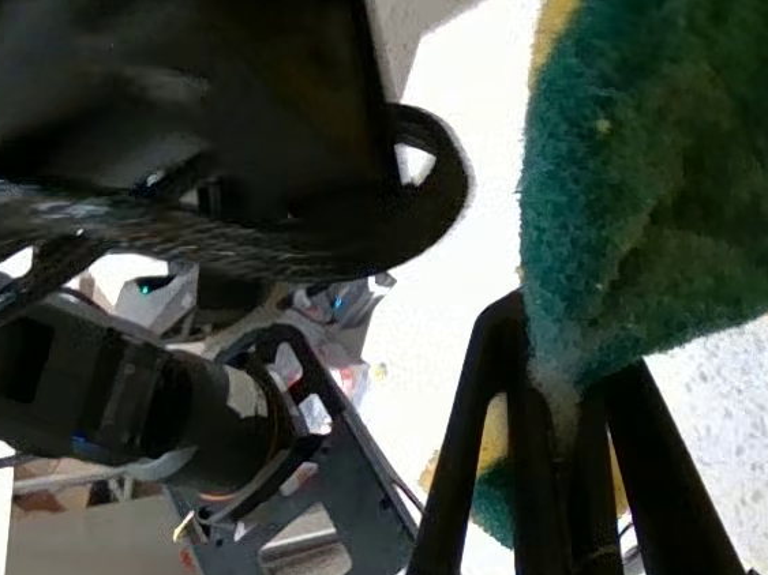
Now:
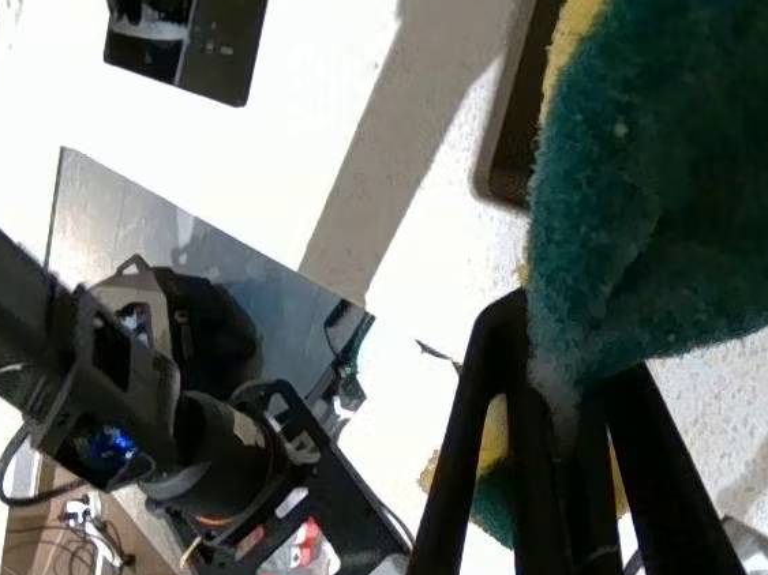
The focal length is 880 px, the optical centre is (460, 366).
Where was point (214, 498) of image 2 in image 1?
[210, 473]
